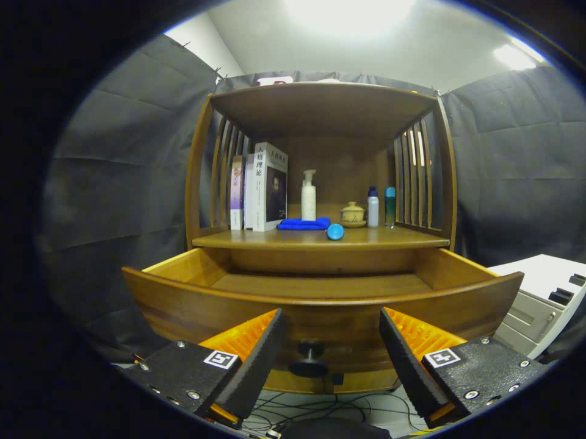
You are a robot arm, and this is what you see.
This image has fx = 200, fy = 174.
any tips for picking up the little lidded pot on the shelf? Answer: hold the body, not the lid
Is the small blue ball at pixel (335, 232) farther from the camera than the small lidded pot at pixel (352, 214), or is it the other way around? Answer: The farther one is the small lidded pot.
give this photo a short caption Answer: robot gripper facing an open wooden drawer
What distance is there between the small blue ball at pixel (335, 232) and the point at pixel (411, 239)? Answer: 15.1cm or so.
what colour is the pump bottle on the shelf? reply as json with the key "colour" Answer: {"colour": "white"}
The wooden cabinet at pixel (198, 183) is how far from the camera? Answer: Close to 38.5cm.
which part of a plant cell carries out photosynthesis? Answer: the chloroplast
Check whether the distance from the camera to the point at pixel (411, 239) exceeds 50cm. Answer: no
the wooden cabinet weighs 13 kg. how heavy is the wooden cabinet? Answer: the wooden cabinet weighs 13 kg.
